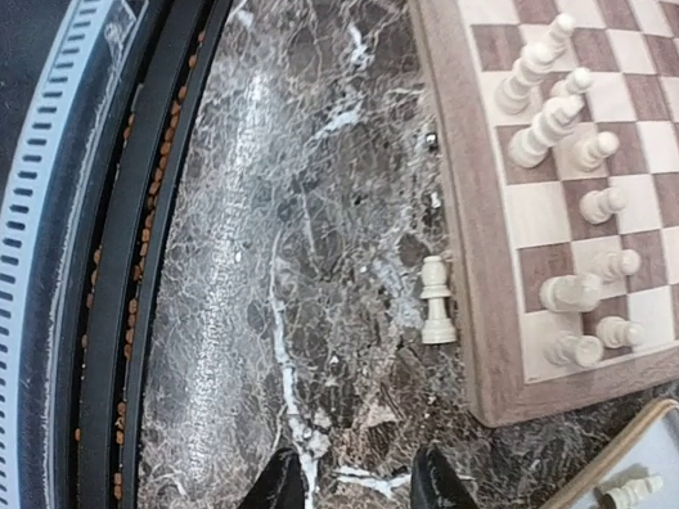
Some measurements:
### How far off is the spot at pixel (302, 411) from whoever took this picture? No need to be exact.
0.21 meters

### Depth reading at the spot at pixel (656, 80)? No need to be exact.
0.20 meters

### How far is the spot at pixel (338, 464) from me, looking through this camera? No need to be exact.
0.21 meters

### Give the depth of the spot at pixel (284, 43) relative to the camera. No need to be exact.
0.23 meters

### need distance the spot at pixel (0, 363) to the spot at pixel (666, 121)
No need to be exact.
0.43 meters

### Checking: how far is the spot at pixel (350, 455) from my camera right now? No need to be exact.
0.21 meters

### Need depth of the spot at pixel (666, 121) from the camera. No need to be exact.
0.20 meters

